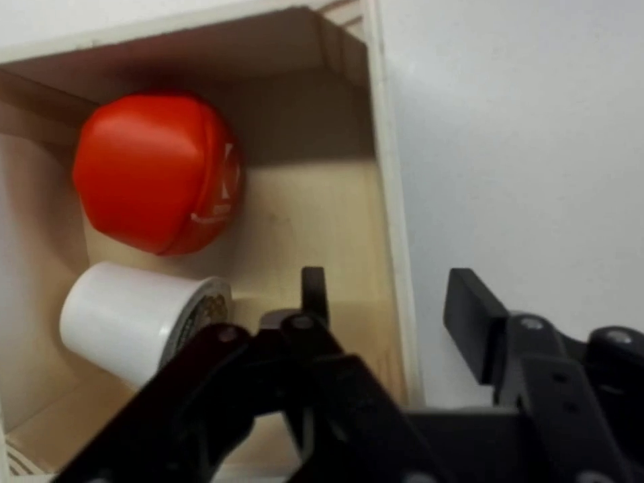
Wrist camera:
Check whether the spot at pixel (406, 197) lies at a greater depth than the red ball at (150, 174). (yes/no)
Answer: Yes
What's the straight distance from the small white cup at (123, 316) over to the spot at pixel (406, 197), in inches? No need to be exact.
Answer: 4 inches
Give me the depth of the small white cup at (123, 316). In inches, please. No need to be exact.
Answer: 6 inches
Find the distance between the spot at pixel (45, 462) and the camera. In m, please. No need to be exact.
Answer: 0.15 metres
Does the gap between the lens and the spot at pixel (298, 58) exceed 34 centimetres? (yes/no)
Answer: No
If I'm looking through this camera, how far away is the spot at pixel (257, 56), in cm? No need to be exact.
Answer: 16 centimetres
